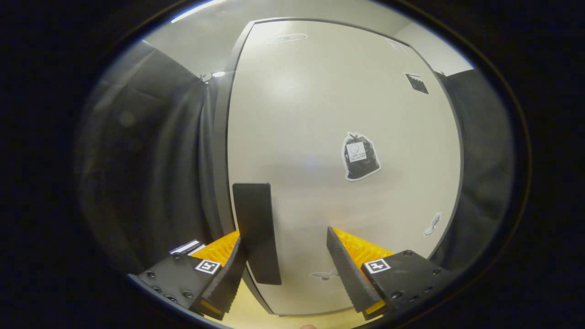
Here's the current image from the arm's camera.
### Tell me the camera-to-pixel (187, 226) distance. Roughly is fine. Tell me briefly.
The depth of pixel (187, 226) is 22 in.

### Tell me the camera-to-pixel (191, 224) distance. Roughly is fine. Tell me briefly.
The depth of pixel (191, 224) is 23 in.

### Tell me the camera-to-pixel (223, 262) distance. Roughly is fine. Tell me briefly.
The depth of pixel (223, 262) is 3 in.

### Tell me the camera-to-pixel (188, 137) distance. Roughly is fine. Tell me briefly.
The depth of pixel (188, 137) is 25 in.

